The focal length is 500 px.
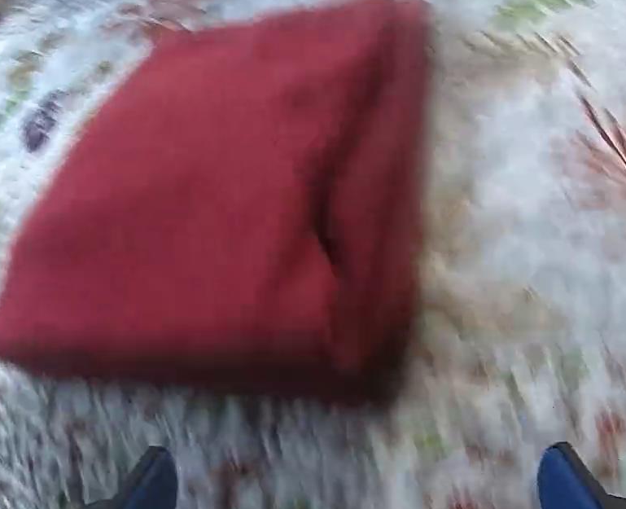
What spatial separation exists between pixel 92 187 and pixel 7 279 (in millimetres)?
77

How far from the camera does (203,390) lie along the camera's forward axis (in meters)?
0.212

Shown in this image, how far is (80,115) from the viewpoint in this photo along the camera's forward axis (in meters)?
0.434

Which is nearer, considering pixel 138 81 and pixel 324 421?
pixel 324 421

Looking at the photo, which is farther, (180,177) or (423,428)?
(180,177)

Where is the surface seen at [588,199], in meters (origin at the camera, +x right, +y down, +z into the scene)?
(0.120, -0.027, 0.196)

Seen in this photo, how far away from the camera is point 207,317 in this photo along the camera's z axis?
18.3cm

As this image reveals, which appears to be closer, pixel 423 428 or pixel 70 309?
pixel 423 428

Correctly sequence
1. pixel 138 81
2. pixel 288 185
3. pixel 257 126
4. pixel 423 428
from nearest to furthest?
pixel 423 428 < pixel 288 185 < pixel 257 126 < pixel 138 81

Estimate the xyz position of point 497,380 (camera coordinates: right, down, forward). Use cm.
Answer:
(6.9, 4.7, 17.4)

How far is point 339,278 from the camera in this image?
179 millimetres

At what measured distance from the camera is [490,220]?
210mm

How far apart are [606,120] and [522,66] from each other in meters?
0.069

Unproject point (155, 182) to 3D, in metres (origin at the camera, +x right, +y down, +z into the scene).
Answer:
(-0.078, -0.037, 0.239)

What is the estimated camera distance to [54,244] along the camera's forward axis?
248 mm

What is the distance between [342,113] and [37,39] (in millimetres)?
674

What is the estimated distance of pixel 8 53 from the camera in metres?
0.654

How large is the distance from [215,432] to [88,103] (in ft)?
1.226

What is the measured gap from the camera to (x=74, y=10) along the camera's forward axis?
66.9cm

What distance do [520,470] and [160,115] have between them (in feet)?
0.859

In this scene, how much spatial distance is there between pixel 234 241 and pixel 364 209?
0.175ft

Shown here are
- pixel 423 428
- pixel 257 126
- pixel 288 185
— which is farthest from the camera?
pixel 257 126

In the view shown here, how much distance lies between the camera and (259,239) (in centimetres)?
19.1
